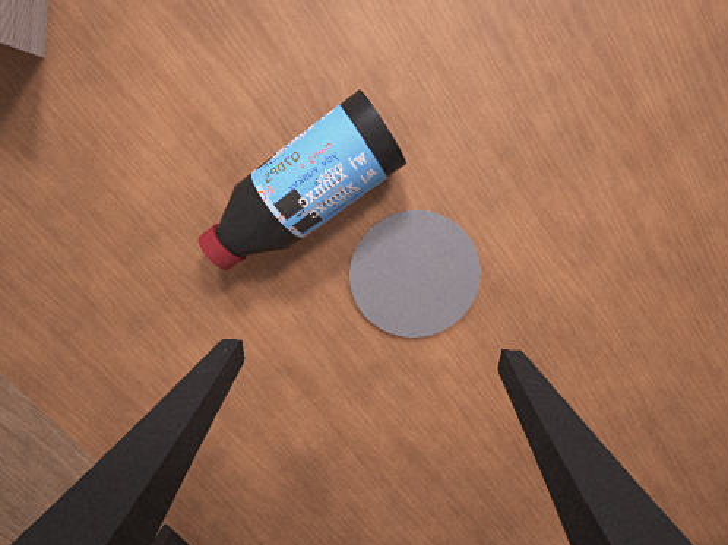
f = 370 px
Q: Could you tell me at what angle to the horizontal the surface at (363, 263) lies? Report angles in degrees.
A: 0
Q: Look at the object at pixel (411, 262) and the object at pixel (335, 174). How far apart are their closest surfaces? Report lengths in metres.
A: 0.027
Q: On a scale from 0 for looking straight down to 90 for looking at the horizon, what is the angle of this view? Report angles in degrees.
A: 14
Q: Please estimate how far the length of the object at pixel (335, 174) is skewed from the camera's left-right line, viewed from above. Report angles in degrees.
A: 35
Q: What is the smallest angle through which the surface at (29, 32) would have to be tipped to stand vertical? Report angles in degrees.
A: 0
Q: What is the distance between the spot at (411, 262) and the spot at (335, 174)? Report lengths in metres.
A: 0.094
